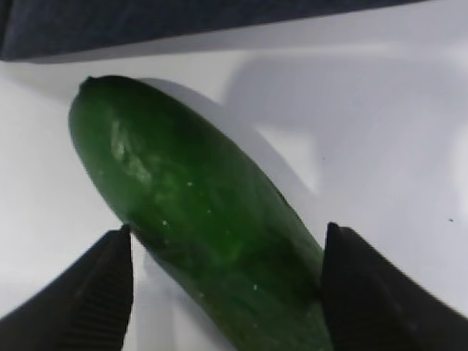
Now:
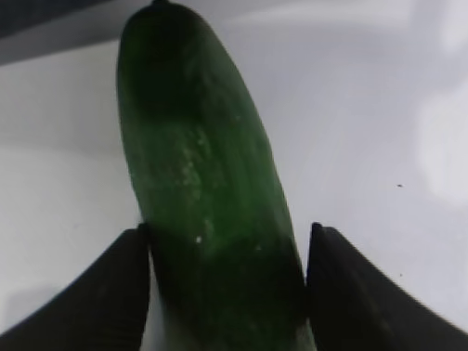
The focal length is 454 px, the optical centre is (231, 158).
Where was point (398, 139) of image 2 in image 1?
[449, 176]
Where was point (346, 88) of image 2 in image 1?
[411, 121]
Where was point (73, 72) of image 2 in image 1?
[186, 70]
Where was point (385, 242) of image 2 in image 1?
[421, 268]
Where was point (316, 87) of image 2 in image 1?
[384, 116]
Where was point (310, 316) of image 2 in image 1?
on the gripper
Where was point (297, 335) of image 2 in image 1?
moved
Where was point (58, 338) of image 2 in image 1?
on the gripper
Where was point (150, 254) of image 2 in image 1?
on the gripper
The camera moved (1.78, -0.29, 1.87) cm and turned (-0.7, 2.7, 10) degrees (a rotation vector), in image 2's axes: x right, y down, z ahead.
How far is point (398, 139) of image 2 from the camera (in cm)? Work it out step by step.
In image 1: (449, 176)
Lens distortion: small
With the camera's turn undone = (449, 176) rotated by (0.7, -2.7, -10) degrees = (423, 135)
Disparity in x = 423 - 398 = 25 px
Pixels from centre = 423 - 231 = 192 px
Depth = (focal length · move right - pixels from centre · move ahead) / disparity = (454 · 1.78 - 192 · 1.87) / 25 = (808.12 - 359.04) / 25 = 449.08 / 25 = 18.0 cm
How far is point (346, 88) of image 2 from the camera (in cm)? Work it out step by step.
In image 1: (411, 121)
Lens distortion: small
With the camera's turn undone = (411, 121) rotated by (0.7, -2.7, -10) degrees = (378, 88)
Disparity in x = 378 - 346 = 32 px
Pixels from centre = 378 - 231 = 147 px
Depth = (focal length · move right - pixels from centre · move ahead) / disparity = (454 · 1.78 - 147 · 1.87) / 32 = (808.12 - 274.89) / 32 = 533.23 / 32 = 16.7 cm
